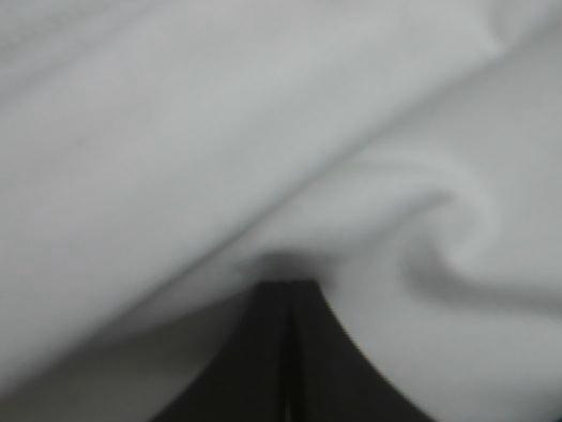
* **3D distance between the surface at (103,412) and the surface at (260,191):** 5.7 cm
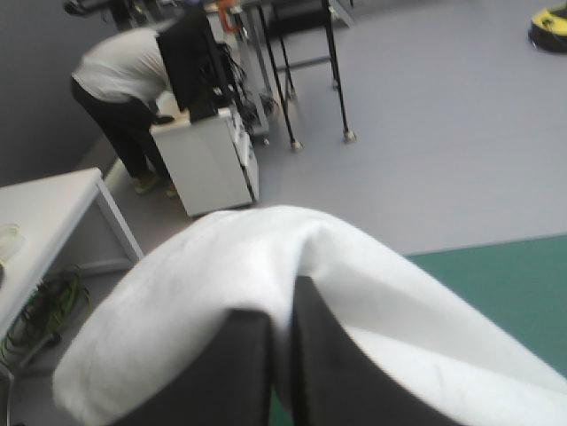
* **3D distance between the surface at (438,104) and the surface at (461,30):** 147.9 cm
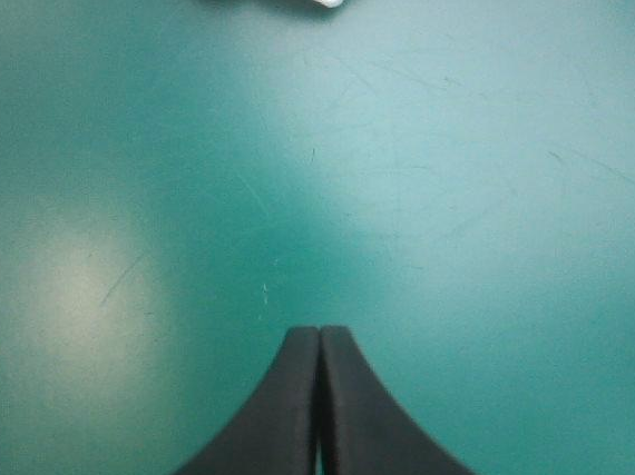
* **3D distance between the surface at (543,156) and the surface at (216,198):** 15.6 cm
